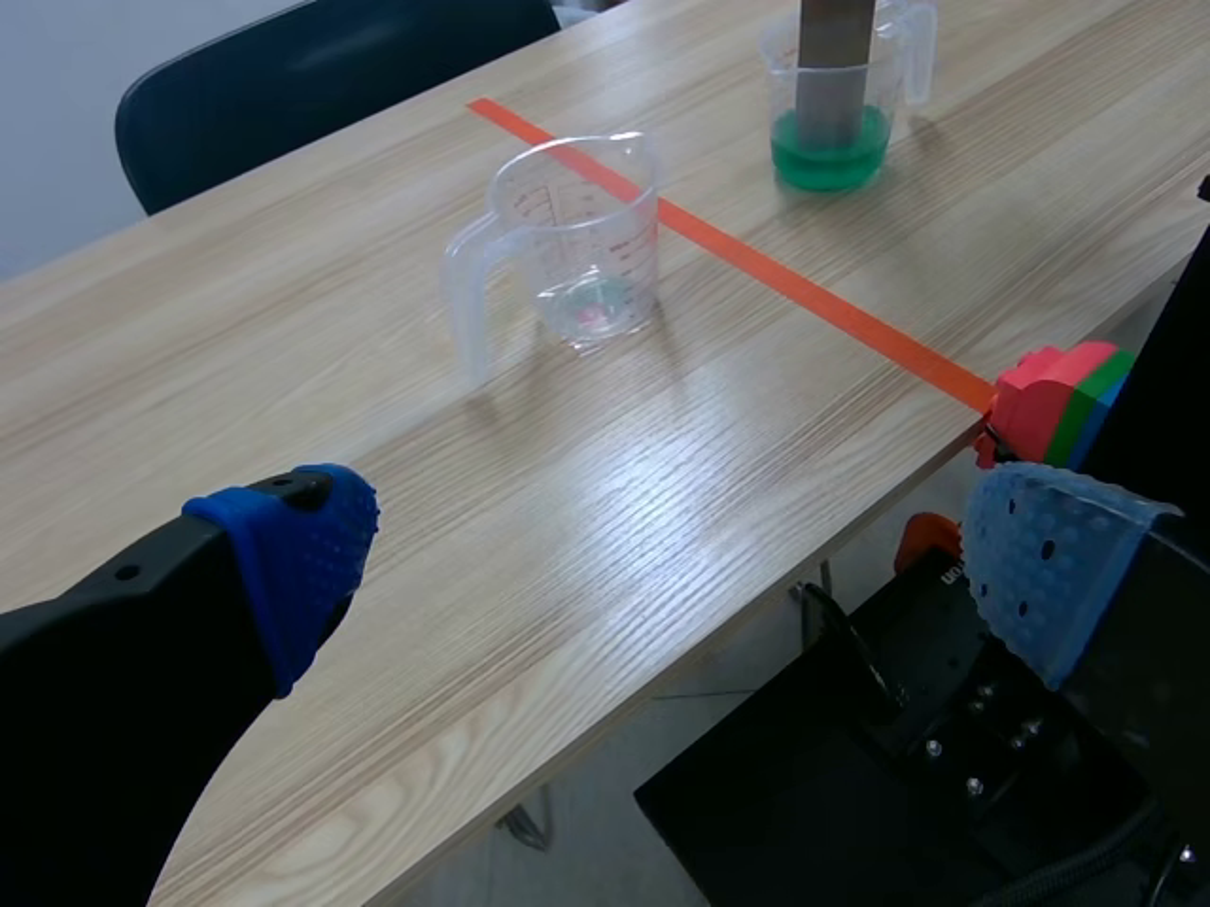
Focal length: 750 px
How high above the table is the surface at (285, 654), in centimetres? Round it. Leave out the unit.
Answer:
21
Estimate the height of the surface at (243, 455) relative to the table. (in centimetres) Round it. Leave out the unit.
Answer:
0
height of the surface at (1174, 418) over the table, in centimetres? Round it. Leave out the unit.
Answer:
8
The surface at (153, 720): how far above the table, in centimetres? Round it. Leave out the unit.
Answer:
22
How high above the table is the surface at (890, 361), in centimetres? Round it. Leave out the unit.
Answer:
0
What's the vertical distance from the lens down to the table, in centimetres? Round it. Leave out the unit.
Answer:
28
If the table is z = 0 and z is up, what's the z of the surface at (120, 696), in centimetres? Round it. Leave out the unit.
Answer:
23
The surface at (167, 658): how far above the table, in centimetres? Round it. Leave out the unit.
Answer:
22
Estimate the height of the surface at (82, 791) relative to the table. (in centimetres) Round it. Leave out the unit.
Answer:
23
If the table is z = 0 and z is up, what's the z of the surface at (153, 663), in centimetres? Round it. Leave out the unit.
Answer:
23
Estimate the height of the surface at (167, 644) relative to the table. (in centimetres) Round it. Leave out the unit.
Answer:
22
